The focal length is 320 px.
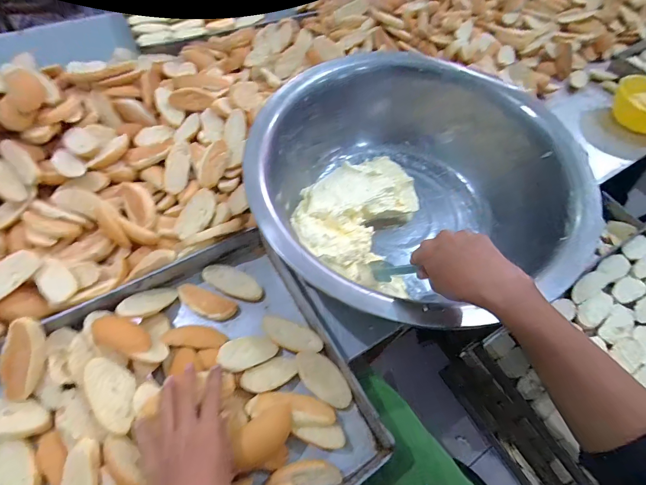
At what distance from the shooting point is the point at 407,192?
0.568m

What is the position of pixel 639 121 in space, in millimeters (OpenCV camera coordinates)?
(743, -285, 741)

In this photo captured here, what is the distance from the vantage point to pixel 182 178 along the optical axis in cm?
55.0

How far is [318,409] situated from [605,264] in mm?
636

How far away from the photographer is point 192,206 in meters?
0.503

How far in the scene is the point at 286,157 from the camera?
0.539m

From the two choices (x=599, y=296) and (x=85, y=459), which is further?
(x=599, y=296)

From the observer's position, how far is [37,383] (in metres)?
0.393

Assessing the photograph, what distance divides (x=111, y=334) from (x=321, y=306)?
0.928ft

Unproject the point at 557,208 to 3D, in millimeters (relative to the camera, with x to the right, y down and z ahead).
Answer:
(335, -49, 452)

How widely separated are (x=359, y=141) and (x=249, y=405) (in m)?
0.498

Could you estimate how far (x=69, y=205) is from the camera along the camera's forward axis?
1.635 feet

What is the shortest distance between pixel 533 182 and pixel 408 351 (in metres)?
0.708

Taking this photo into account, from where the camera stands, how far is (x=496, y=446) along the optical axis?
2.512ft

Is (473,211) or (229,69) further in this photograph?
(229,69)

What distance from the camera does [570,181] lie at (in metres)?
0.452

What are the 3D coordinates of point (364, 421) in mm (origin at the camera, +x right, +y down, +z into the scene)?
(56, 238, 421)

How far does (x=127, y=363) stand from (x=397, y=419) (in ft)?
1.260

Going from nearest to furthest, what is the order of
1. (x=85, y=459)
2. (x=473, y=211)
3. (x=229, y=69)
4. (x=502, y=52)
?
(x=85, y=459)
(x=473, y=211)
(x=229, y=69)
(x=502, y=52)

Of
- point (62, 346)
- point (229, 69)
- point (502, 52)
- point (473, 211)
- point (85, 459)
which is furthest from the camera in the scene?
point (502, 52)

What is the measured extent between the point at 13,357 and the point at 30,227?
0.197 metres

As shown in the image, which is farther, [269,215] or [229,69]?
[229,69]

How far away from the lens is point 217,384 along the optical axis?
366 mm
